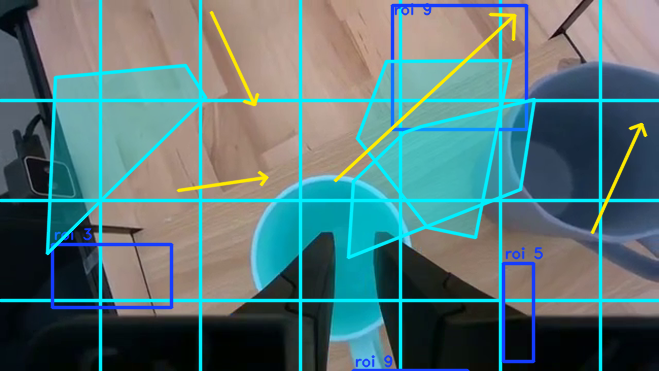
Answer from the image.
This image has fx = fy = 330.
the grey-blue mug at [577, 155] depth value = 227 mm
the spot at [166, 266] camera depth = 283 mm
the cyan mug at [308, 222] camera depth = 229 mm
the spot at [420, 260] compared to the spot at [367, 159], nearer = the spot at [420, 260]
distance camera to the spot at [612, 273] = 232 mm
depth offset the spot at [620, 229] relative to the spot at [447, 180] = -96 mm
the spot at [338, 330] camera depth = 176 mm
